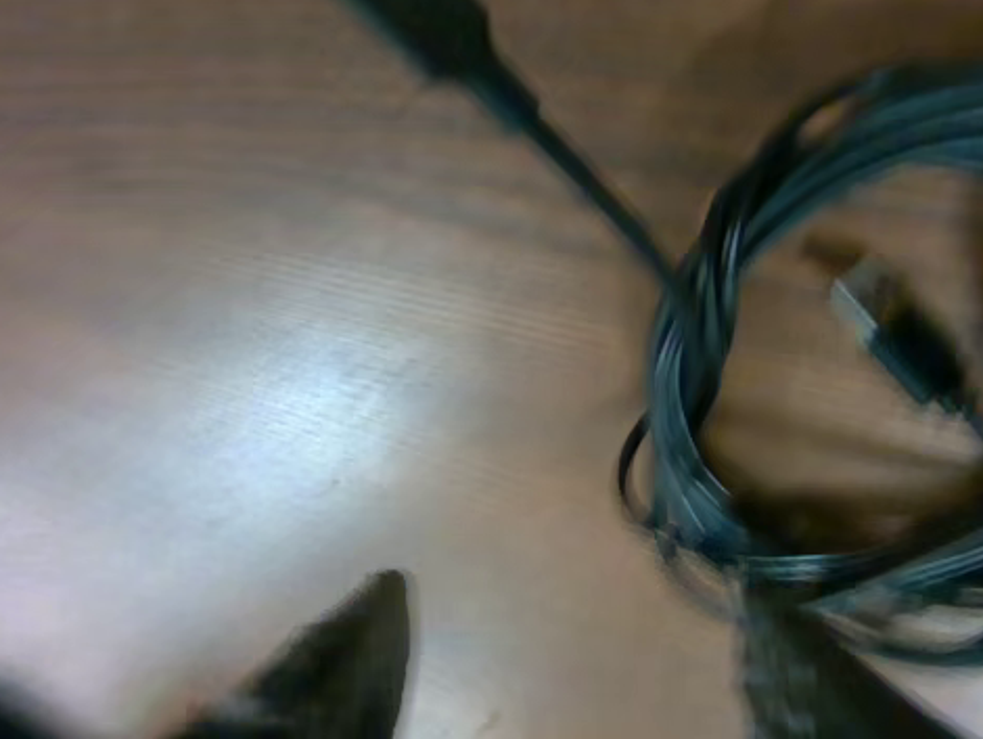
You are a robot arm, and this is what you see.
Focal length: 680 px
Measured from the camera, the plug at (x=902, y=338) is 14.2 centimeters away.
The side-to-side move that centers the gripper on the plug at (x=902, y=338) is 6.7 centimeters to the right.
